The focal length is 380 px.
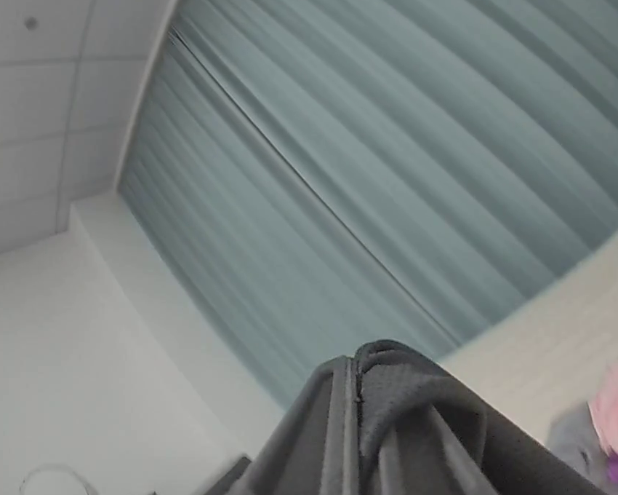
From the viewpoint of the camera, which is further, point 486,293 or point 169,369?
point 169,369

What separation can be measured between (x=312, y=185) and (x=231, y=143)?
0.62 m

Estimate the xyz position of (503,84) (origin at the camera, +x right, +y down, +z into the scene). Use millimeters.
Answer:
(755, -613, 1245)

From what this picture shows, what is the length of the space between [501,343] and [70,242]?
337.1 centimetres

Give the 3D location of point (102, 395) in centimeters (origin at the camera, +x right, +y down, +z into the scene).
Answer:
(-152.5, 113.2, 262.2)

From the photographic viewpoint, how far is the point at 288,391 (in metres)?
2.77

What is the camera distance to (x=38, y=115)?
2.06 metres

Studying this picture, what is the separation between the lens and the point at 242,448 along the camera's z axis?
2642 millimetres

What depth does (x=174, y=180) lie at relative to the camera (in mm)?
2673

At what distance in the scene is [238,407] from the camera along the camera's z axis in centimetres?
277.9

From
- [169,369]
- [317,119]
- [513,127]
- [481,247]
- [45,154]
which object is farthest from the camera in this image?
[169,369]

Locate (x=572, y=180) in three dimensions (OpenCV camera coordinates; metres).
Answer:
(1.017, -0.224, 1.233)

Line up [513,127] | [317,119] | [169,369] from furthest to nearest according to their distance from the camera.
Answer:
[169,369], [317,119], [513,127]

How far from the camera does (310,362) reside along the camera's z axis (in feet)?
8.05

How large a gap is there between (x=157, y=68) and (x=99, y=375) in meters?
2.29

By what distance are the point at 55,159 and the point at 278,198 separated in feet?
5.78

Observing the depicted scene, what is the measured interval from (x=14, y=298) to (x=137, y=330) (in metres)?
1.03

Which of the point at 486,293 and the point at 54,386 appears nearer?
the point at 486,293

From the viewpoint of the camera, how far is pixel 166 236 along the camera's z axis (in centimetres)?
298.9

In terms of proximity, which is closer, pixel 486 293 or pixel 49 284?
pixel 486 293

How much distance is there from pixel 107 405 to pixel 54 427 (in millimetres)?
411

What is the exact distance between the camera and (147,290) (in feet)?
9.67

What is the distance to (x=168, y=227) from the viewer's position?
115.51 inches
